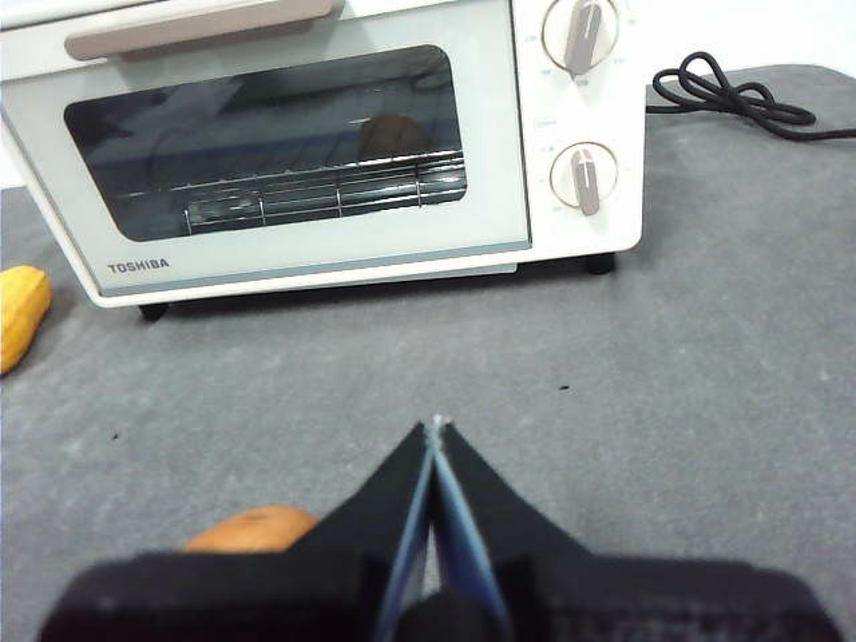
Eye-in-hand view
Pointing the fingers straight at the handle calls for a shift of 14.4 cm left and 9.2 cm up.
Along where the gripper points, the separation between its tips and the handle is 19.8 cm.
